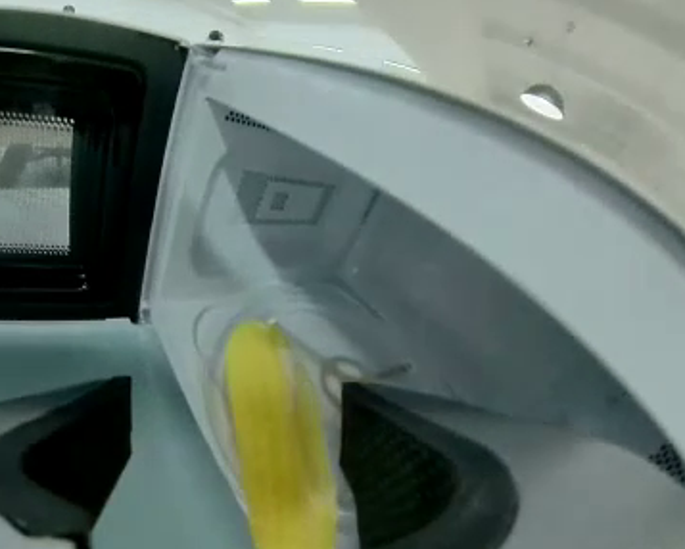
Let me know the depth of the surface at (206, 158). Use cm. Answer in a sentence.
The surface at (206, 158) has a depth from the camera of 16.9 cm.
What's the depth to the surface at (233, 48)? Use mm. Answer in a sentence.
The z-distance from the camera to the surface at (233, 48) is 117 mm.
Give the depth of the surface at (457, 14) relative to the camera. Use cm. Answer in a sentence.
The surface at (457, 14) has a depth from the camera of 298.1 cm.
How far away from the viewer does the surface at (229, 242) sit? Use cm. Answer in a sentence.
From the viewpoint of this photo, the surface at (229, 242) is 25.8 cm away.
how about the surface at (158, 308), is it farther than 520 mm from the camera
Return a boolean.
false
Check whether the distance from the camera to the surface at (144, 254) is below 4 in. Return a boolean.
false
